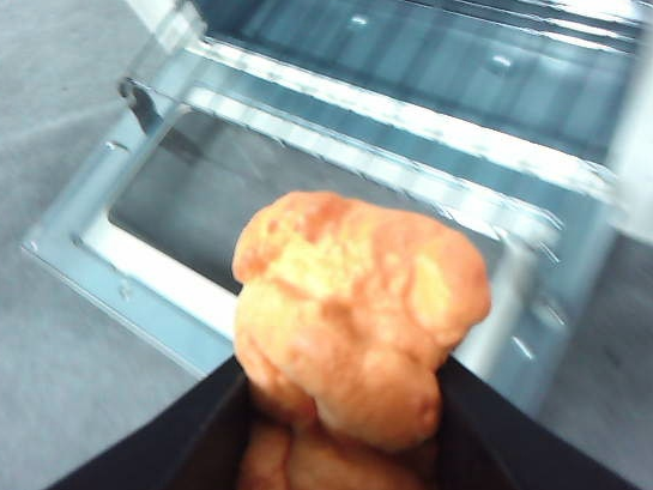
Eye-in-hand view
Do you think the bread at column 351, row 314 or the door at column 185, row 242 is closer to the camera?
The bread.

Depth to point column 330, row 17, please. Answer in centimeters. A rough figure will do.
37 centimeters.

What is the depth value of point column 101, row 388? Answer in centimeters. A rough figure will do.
33 centimeters.

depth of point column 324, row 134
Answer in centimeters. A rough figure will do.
32 centimeters.

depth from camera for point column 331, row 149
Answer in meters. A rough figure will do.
0.32 meters.

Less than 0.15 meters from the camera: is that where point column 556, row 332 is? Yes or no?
No.

